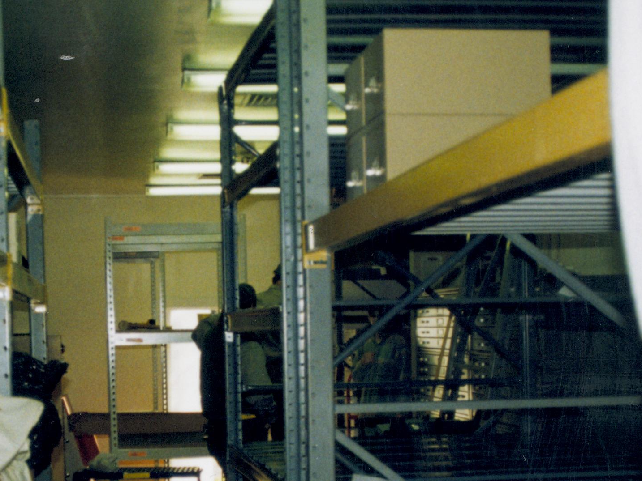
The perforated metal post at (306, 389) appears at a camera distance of 109 inches.
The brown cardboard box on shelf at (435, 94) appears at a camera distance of 96 inches.
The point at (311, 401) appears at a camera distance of 108 inches.
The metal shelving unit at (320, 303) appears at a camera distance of 108 inches.
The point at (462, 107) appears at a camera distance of 96 inches.
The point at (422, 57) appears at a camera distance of 96 inches.
